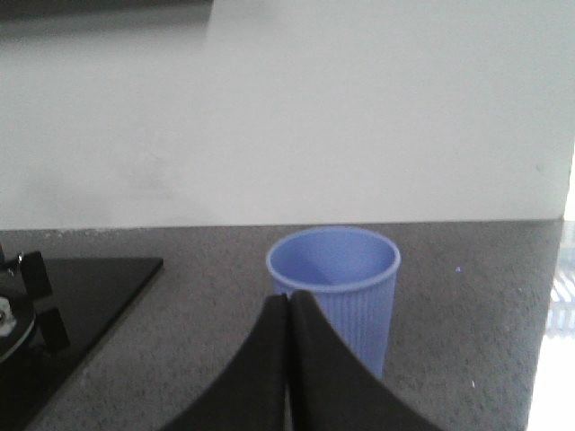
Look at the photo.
Range to pixel column 241, row 155? No need to be exact.
Answer: approx. 55 centimeters
What's the z-distance of pixel column 472, row 283 from the camera? No need to be exact.
Answer: approx. 42 centimeters
Is pixel column 4, row 138 nearer to the camera than pixel column 346, row 347, or the other way round?
Answer: pixel column 346, row 347
How far off is pixel column 346, row 347 from pixel column 4, row 138? No need to be exact.
Answer: approx. 66 centimeters
Camera distance of pixel column 123, row 128? No need to be exact.
Answer: approx. 56 centimeters
Which is nearer to the camera, would you say: pixel column 32, row 118 or pixel column 554, row 277?
Answer: pixel column 554, row 277
